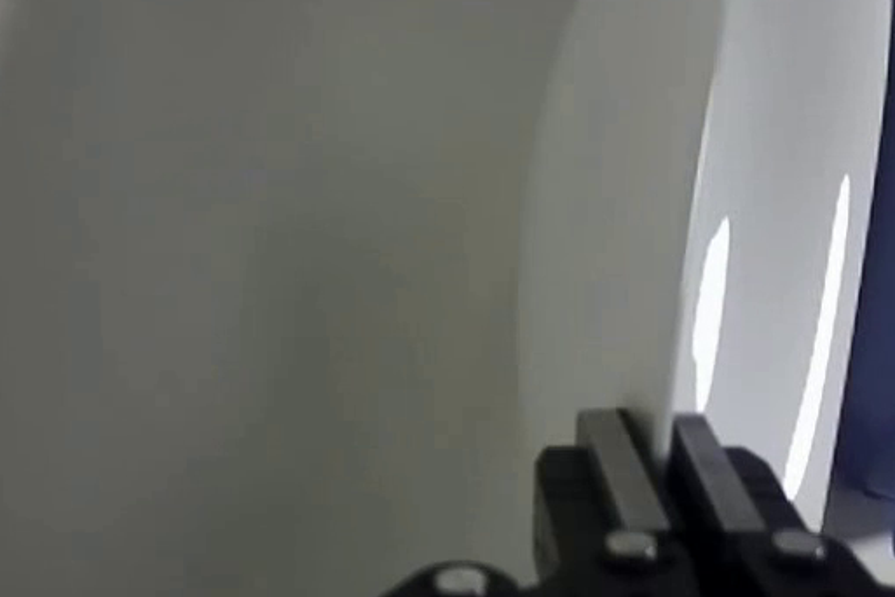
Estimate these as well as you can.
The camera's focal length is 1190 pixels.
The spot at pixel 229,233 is 0.0 inches above the table.
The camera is 5.9 inches above the table.
